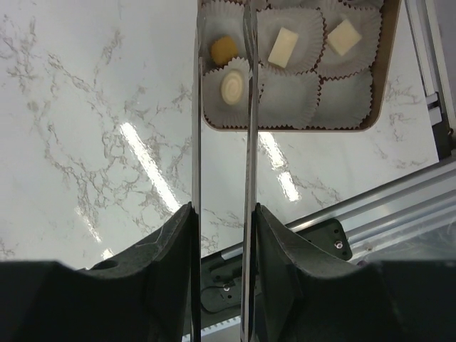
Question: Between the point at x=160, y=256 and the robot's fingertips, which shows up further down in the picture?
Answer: In the picture, the point at x=160, y=256 appears further down.

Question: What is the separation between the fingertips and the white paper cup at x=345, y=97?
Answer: The white paper cup at x=345, y=97 is 24.4 centimetres away.

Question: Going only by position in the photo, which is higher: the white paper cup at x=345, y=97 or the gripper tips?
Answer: The white paper cup at x=345, y=97 is higher in the photo.

